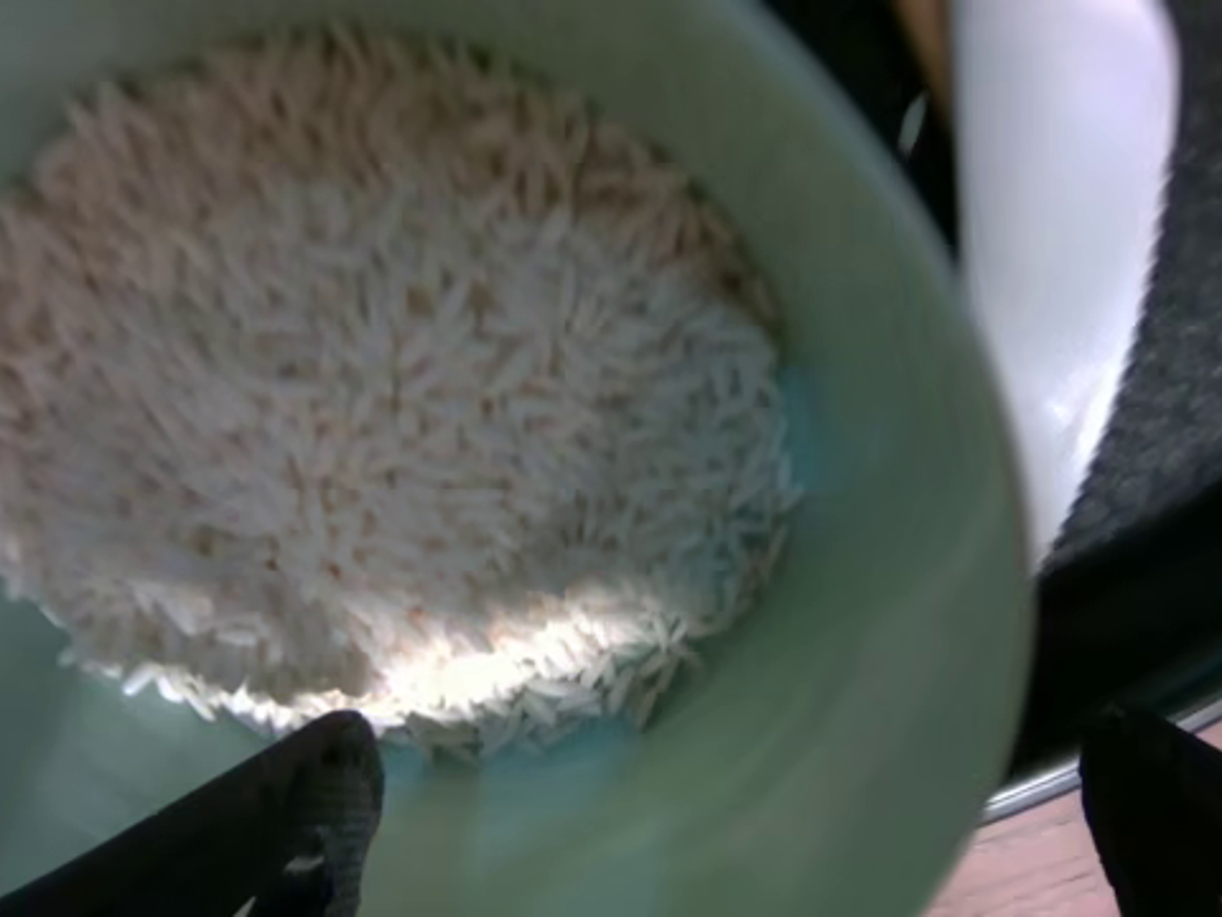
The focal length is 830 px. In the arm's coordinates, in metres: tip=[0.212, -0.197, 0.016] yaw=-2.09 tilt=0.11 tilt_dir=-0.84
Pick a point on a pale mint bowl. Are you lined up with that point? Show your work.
Pale mint bowl: at (787, 803)
Going straight down, the gripper lands at: (725, 712)
Gap right in the picture ≈ 0.006 m
Gap up in the picture ≈ -0.003 m
Picture right, in the arm's axes = (cos(yaw), sin(yaw)) = (cos(-2.09), sin(-2.09)) = (-0.496, -0.868)
Picture up, in the arm's axes = (-sin(yaw), cos(yaw)) = (0.868, -0.496)
Move = gap right × picture right + gap up × picture up = 0.006 × (-0.496, -0.868) + (-0.003) × (0.868, -0.496) = (-0.006, -0.004) m
New position = tip + move = (0.212, -0.197) + (-0.006, -0.004) = (0.206, -0.201) m
Distance to move = √((-0.006)² + (-0.004)²) = 0.007 m
Lined up (within 0.02 m)? 0.007 < 0.02, so yes
